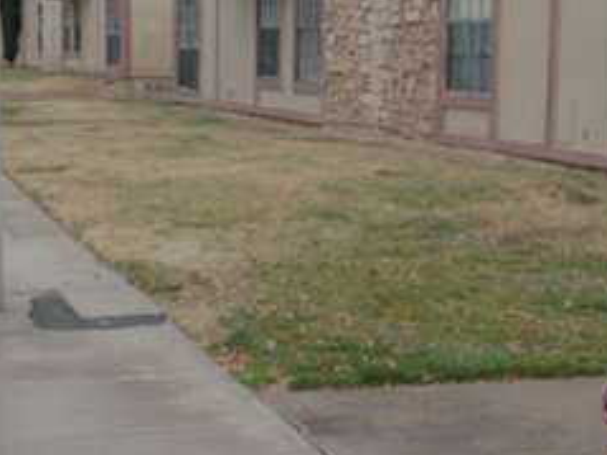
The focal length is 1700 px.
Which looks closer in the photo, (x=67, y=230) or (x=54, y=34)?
(x=67, y=230)

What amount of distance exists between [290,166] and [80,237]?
610cm

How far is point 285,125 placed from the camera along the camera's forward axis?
27846mm

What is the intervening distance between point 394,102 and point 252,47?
25.9ft

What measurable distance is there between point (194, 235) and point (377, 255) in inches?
79.5

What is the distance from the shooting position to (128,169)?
66.0ft

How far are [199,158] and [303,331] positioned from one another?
11.8 m

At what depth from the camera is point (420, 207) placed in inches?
605

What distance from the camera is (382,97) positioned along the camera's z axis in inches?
945

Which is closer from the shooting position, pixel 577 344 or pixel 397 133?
pixel 577 344

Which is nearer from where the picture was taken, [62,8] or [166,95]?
[166,95]

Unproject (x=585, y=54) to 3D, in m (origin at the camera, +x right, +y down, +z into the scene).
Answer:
(2.85, -1.76, 18.01)

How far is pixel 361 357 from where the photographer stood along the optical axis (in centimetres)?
882

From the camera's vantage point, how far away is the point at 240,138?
24631 mm

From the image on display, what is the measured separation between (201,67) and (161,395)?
87.7 ft

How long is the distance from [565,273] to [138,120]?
18.9 meters

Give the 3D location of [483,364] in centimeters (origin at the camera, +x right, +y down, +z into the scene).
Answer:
(88, 68, 857)

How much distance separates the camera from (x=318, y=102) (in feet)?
88.7

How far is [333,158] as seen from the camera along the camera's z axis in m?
20.6

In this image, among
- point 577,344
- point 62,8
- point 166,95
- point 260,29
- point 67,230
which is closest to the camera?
point 577,344

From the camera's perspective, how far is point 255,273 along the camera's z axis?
11.8m

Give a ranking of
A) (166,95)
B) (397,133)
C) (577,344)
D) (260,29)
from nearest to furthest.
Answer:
(577,344) < (397,133) < (260,29) < (166,95)

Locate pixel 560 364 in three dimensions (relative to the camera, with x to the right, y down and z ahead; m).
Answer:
(1.25, 0.68, 8.58)
